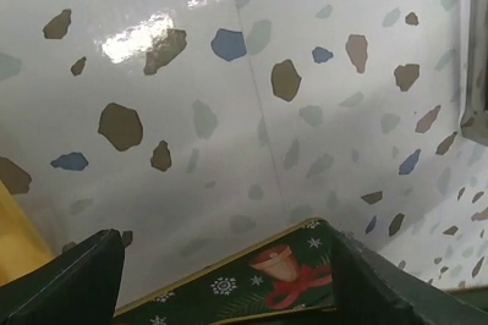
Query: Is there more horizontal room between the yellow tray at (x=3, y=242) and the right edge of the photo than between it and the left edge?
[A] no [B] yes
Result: [B] yes
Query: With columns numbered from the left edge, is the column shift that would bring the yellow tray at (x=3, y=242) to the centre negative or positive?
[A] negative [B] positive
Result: [B] positive
